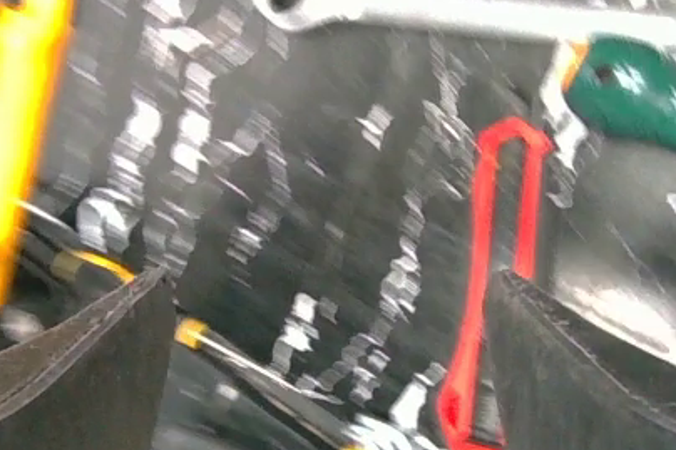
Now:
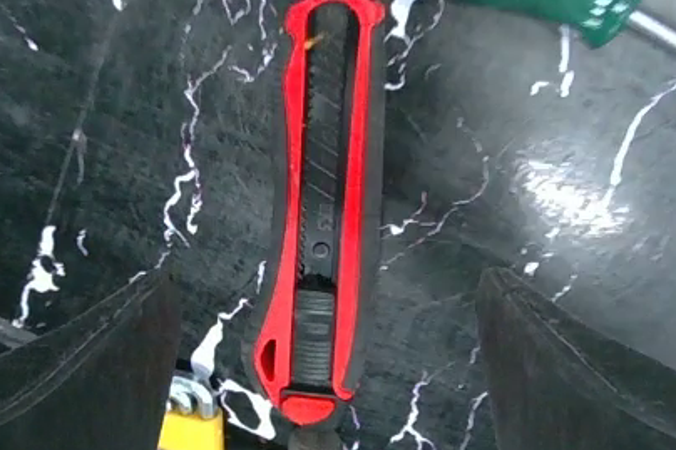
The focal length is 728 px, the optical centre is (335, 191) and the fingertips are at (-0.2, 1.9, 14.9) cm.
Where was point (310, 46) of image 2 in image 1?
[497, 165]
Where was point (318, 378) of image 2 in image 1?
[491, 430]
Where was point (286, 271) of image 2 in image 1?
[471, 335]
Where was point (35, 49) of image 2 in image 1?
[322, 174]
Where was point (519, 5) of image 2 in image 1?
[645, 133]
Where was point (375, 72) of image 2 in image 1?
[543, 183]
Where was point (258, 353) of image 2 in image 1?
[444, 408]
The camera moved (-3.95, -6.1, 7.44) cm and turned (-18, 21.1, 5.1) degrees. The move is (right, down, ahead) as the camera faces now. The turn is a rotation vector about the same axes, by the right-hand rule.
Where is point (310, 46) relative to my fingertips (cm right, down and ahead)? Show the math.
In image 1: (497, 165)
Lens distortion: small
Corrected for the turn = (497, 165) rotated by (18, -21.1, -5.1) degrees = (211, -78)
Shift in y = -78 − 46 = -124 px
Pixels from centre = -78 − 191 = -269 px
Depth = (focal length × move down − pixels from centre × move ahead) ÷ shift = (728 × (-6.1) − (-269) × 7.44) ÷ (-124) = (-4440.8 − (-2001.36)) ÷ (-124) = -2439.44 ÷ (-124) = 19.7 cm
Right of the camera = (x − centre x) × depth ÷ focal length = (310 − 335) × 19.7 ÷ 728 = -0.7 cm
Down from the camera = (y − centre y) × depth ÷ focal length = (46 − 191) × 19.7 ÷ 728 = -3.9 cm
From the fingertips = (right, down, depth) − fingertips = (-0.7, -3.9, 19.7) − (-0.2, 1.9, 14.9) = (-0.5, -5.8, 4.8) cm
Is that point where the fingertips would close? no
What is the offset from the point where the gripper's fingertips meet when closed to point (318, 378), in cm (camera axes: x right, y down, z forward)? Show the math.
In image 1: (491, 430)
Lens distortion: small
Corrected for the turn = (491, 430) rotated by (18, -21.1, -5.1) degrees = (226, 188)
Shift in y = 188 − 378 = -190 px
Pixels from centre = 188 − 191 = -3 px
Depth = (focal length × move down − pixels from centre × move ahead) ÷ shift = (728 × (-6.1) − (-3) × 7.44) ÷ (-190) = (-4440.8 − (-22.32)) ÷ (-190) = -4418.48 ÷ (-190) = 23.3 cm
Right of the camera = (x − centre x) × depth ÷ focal length = (318 − 335) × 23.3 ÷ 728 = -0.5 cm
Down from the camera = (y − centre y) × depth ÷ focal length = (378 − 191) × 23.3 ÷ 728 = 6.0 cm
From the fingertips = (right, down, depth) − fingertips = (-0.5, 6.0, 23.3) − (-0.2, 1.9, 14.9) = (-0.3, 4.1, 8.4) cm
Is that point where the fingertips would close? no
